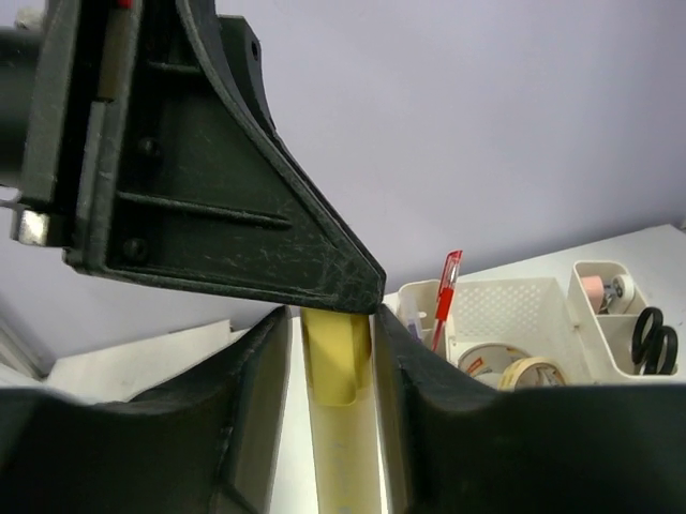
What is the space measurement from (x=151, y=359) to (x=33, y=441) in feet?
2.081

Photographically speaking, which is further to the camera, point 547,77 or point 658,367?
point 547,77

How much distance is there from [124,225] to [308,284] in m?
0.053

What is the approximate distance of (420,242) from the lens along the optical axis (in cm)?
61.5

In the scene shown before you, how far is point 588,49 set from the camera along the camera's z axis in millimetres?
503

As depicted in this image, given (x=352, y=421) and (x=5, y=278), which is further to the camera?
(x=5, y=278)

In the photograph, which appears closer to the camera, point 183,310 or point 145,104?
point 145,104

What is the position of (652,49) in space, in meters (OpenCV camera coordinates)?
(0.378, -0.259, 0.516)

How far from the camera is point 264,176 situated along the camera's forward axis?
0.401ft

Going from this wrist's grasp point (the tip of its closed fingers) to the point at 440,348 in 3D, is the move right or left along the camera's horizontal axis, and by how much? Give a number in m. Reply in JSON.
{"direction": "right", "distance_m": 0.087}

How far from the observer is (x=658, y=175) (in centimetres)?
61.7

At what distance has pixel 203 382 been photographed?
82mm

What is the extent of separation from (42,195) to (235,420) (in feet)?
0.269

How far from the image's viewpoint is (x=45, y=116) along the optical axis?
0.111 meters

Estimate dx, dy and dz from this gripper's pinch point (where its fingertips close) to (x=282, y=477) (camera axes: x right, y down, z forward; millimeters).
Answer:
(-59, 203, 282)

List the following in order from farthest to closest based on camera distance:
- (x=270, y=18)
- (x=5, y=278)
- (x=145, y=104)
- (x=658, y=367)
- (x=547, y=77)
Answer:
1. (x=5, y=278)
2. (x=547, y=77)
3. (x=270, y=18)
4. (x=658, y=367)
5. (x=145, y=104)

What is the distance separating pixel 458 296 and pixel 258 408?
41.2 centimetres

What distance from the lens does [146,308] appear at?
2.009ft

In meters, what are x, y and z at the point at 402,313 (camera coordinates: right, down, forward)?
(0.053, 0.049, 0.390)

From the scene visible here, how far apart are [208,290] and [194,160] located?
0.124 ft

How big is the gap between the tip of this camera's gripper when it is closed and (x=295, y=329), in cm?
46.3

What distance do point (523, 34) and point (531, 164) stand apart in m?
0.165

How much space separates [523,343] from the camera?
50.0 centimetres

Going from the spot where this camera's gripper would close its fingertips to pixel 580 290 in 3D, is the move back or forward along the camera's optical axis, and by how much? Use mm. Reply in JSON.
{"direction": "forward", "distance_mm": 223}

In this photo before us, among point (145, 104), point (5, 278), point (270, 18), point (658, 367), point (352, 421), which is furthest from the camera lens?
point (5, 278)

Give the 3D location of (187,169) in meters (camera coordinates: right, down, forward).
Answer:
(-0.046, -0.026, 0.122)

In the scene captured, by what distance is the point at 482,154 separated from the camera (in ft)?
1.823
